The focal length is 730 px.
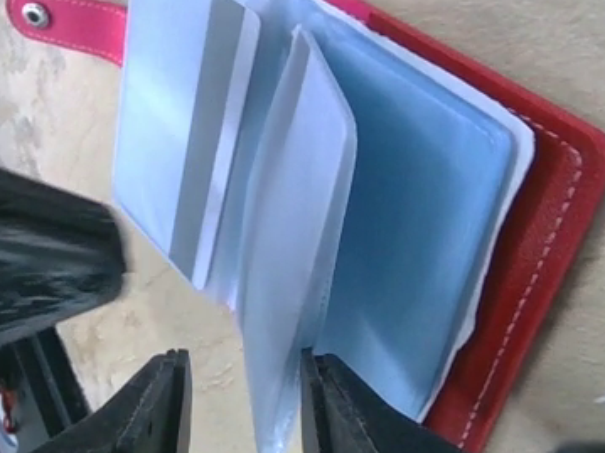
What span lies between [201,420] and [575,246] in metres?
0.171

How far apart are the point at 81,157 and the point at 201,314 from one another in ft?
0.338

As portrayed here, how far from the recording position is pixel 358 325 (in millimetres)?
165

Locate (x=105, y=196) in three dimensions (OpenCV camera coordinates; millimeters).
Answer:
(-80, -12, 292)

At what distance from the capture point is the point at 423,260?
5.77 inches

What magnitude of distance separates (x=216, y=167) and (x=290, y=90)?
0.146 feet

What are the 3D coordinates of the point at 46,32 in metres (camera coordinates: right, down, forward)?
(-0.097, -0.073, 0.267)

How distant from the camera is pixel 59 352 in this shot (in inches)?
16.05

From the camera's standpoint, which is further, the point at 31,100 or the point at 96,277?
the point at 31,100

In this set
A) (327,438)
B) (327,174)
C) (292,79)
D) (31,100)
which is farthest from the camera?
(31,100)

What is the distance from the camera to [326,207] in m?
0.137

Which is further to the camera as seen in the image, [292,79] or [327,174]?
[292,79]

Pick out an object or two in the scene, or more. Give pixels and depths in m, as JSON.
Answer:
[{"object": "striped card", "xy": [199, 130], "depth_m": 0.199}]

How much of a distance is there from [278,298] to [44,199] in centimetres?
5.4

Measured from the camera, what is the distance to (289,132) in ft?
0.523

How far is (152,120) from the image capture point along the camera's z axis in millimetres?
217

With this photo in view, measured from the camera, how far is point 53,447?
89mm

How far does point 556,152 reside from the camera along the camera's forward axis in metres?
0.125
